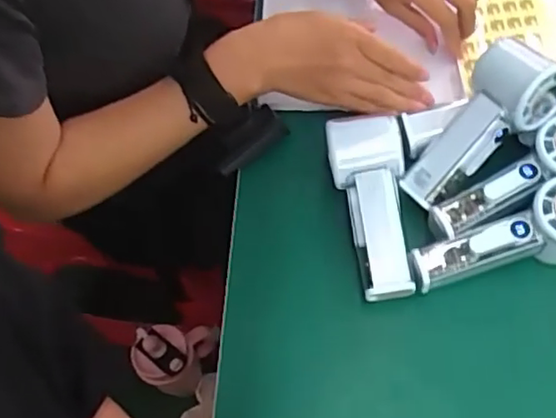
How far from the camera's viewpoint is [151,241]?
577 mm

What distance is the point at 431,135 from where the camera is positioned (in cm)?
50.8

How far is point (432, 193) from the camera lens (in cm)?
47.4

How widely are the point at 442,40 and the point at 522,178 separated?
181 mm

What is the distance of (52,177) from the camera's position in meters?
0.513

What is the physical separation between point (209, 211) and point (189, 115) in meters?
0.096

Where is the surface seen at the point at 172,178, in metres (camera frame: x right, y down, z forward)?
(-0.092, -0.027, 0.544)

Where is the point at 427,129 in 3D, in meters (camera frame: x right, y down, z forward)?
(0.130, -0.070, 0.510)

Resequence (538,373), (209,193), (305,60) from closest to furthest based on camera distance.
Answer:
(538,373), (305,60), (209,193)

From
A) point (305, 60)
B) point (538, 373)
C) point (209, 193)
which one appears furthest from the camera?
point (209, 193)

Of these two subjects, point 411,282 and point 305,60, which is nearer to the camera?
point 411,282

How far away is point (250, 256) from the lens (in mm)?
539

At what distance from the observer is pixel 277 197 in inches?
20.56

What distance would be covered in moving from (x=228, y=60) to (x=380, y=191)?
6.41 inches

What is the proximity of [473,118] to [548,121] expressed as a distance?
0.063 meters

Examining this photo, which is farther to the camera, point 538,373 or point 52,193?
point 52,193

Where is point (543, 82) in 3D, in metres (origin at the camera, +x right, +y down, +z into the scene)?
(0.204, -0.097, 0.440)

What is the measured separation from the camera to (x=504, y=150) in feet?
1.745

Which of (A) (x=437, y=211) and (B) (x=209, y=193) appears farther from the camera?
(B) (x=209, y=193)

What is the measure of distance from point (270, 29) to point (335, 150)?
111 mm

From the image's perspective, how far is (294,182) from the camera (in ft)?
1.690

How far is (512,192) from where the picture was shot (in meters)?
0.461

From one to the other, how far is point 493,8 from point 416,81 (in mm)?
156
